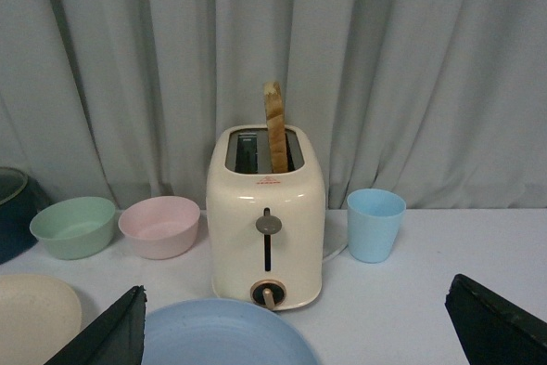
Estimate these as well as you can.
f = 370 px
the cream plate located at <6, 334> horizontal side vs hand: left
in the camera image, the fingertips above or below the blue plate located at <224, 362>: above
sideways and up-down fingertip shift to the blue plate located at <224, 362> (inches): left: 1.4 / down: 10.0
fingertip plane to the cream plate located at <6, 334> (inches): 8.0
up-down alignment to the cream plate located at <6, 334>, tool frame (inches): down: 10.2
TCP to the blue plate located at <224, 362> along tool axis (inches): 6.5
